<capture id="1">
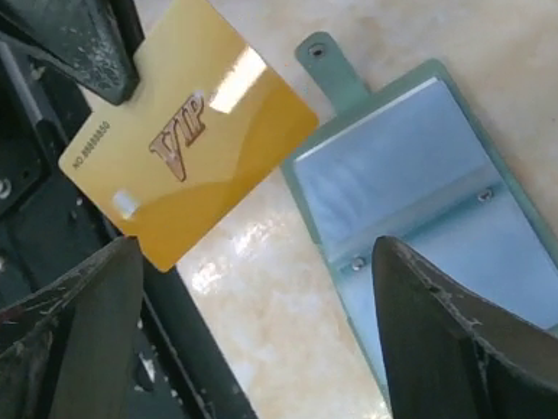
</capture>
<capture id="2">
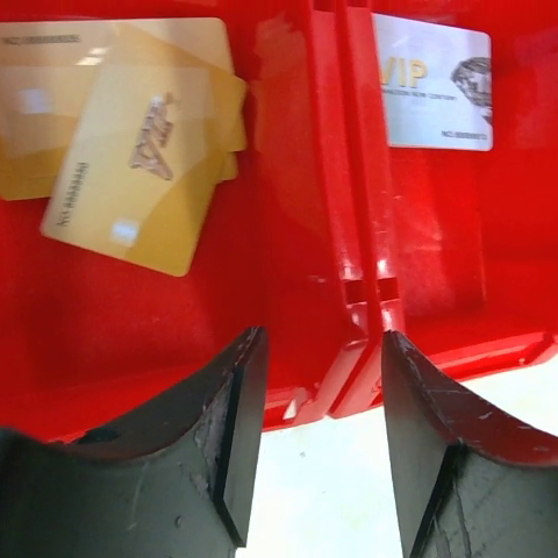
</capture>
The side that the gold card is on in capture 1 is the left.
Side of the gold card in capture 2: left.
